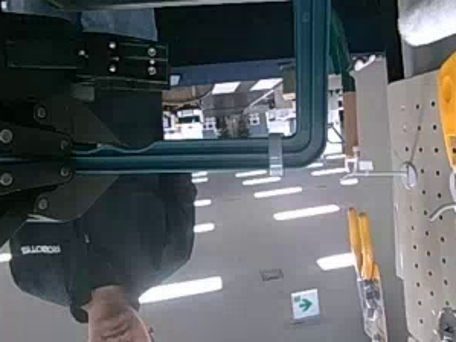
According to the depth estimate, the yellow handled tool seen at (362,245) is 45.3 cm from the camera.
